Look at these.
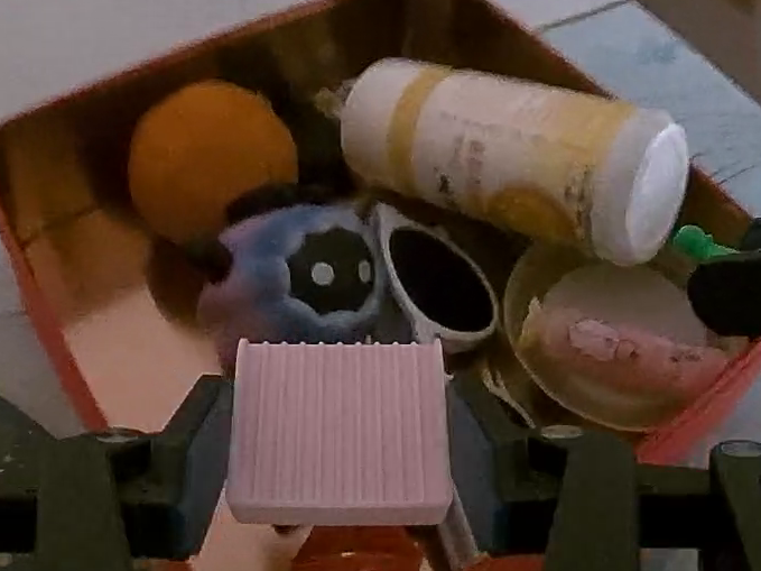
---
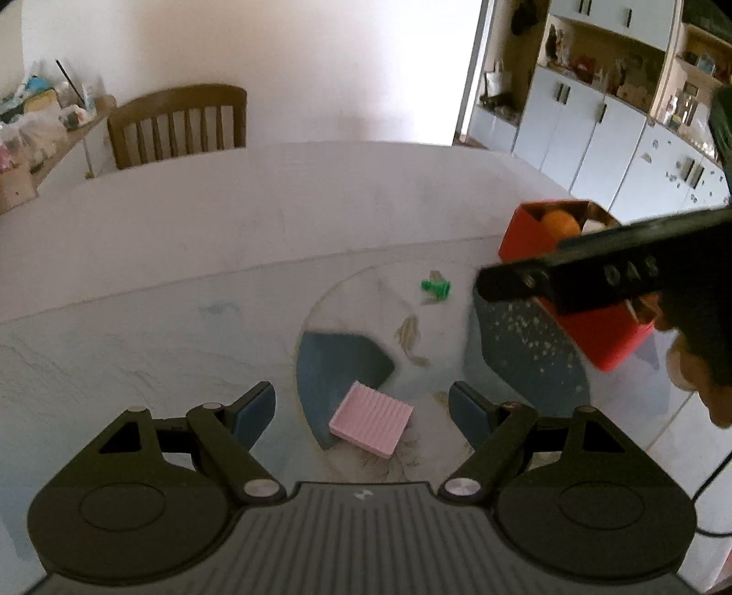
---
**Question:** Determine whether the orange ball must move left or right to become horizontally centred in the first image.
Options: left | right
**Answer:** right

